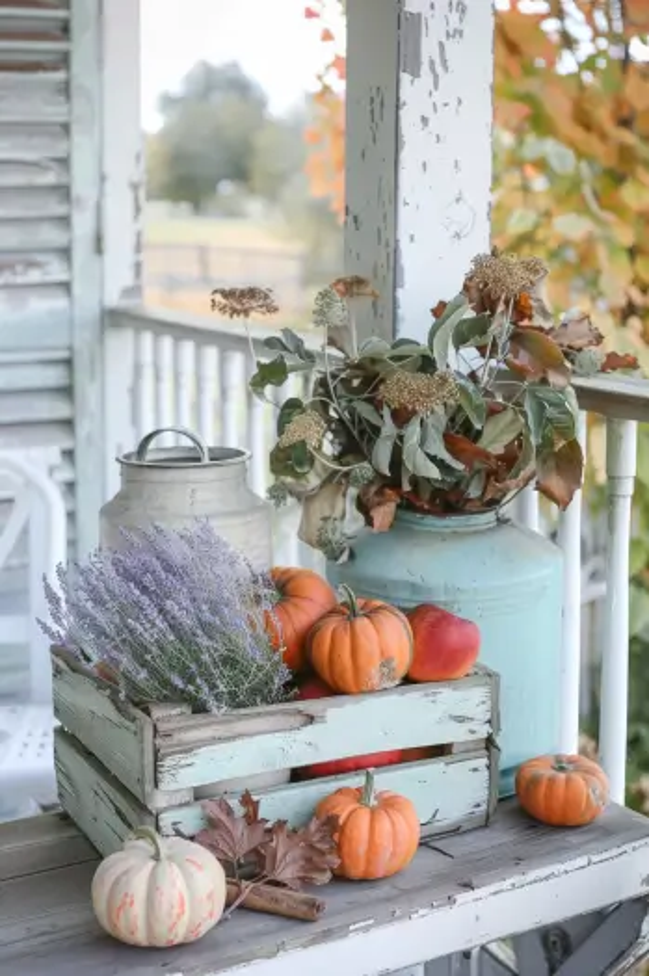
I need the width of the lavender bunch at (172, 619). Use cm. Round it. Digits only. 22
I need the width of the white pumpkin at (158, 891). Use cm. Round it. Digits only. 11
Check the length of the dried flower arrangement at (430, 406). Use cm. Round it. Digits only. 36
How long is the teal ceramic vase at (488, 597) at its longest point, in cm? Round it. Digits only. 26
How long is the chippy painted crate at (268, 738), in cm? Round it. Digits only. 38
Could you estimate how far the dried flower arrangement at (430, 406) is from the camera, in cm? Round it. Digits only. 186
